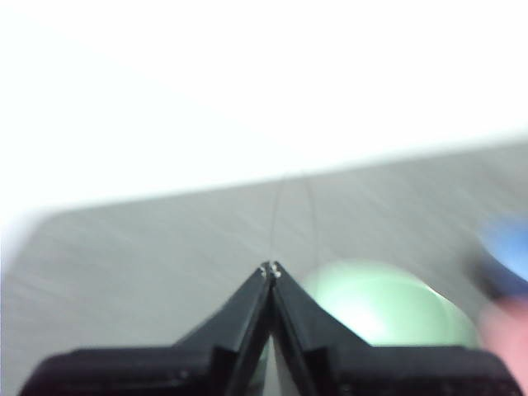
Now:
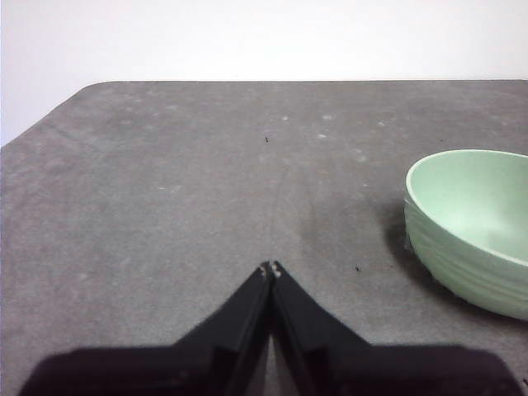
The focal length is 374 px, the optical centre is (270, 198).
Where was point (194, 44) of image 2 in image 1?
[130, 168]
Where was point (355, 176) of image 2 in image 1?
hidden
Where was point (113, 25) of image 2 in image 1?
[54, 163]
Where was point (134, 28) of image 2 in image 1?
[74, 163]
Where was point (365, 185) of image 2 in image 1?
hidden
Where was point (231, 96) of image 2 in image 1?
[170, 212]
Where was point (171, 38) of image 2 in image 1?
[109, 166]
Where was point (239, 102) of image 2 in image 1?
[178, 218]
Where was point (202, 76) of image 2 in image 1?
[141, 192]
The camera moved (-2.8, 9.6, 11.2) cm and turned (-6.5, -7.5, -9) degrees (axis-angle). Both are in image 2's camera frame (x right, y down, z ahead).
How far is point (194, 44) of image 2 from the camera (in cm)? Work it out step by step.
Same point in image 1: (130, 168)
Lens distortion: small
With the camera's turn undone = (130, 168) rotated by (6.5, 7.5, 9) degrees = (191, 109)
Disparity in y = 109 - 44 = 65 px
Pixels from centre = 109 - 198 = -89 px
Depth = (focal length * move down - pixels from centre * move ahead) / disparity = (374 * 9.6 - (-89) * 11.2) / 65 = (3590.4 - (-996.8)) / 65 = 4587.2 / 65 = 70.6 cm
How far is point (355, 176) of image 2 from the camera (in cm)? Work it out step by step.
Same point in image 1: hidden, so can't triangulate
Estimated depth ≈ 42.5 cm
